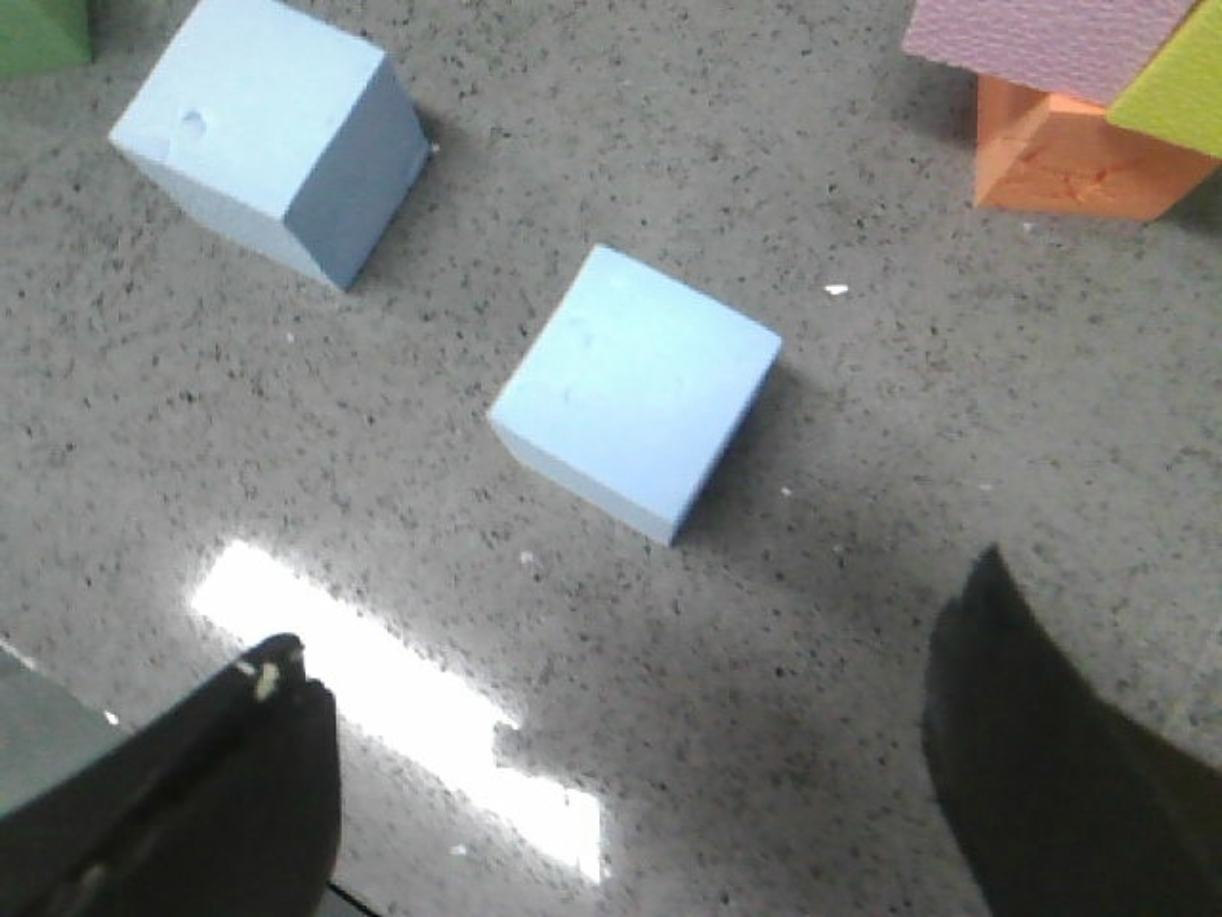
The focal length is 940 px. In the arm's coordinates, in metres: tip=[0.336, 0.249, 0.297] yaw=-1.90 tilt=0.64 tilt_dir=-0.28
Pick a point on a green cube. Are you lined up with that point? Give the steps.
Green cube: at (44, 33)
Going straight down, the gripper lands at: (647, 701)
Offset right in the picture ~ -0.200 m
Offset up in the picture ~ 0.224 m
Picture right, in the arm's axes = (cos(yaw), sin(yaw)) = (cos(-1.90), sin(-1.90)) = (-0.323, -0.946)
Picture up, in the arm's axes = (-sin(yaw), cos(yaw)) = (0.946, -0.323)
Move = offset right * picture right + offset up * picture up = -0.200 * (-0.323, -0.946) + 0.224 * (0.946, -0.323) = (0.277, 0.117) m
New position = tip + move = (0.336, 0.249) + (0.277, 0.117) = (0.613, 0.366) m
Distance to move = sqrt(0.277**2 + 0.117**2) = 0.301 m
Lined up (within 0.02 m)? 0.301 >= 0.02, so no
